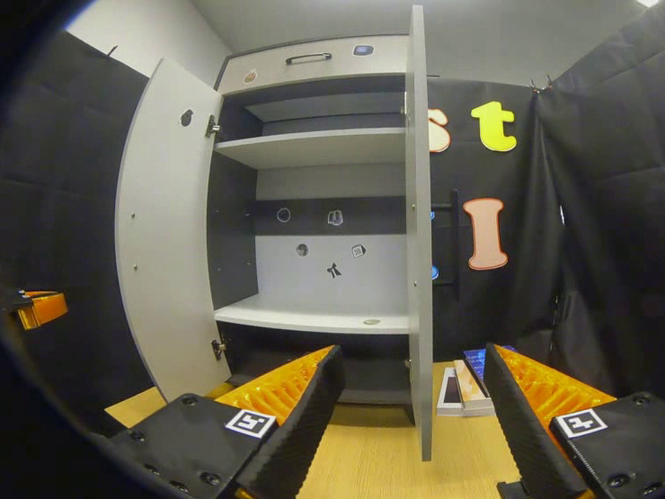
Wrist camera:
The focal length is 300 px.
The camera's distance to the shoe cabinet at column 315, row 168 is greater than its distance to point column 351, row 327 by one hundred eighteen millimetres.
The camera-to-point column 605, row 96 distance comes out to one hundred ninety-nine millimetres.
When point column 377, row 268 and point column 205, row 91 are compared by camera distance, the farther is point column 377, row 268.
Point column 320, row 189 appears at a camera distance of three hundred seventy-one millimetres.
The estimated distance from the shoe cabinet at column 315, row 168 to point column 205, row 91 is one hundred eighty-nine millimetres.
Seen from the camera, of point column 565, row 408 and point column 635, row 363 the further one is point column 635, row 363.
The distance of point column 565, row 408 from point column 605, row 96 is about four hundred thirty-three millimetres.
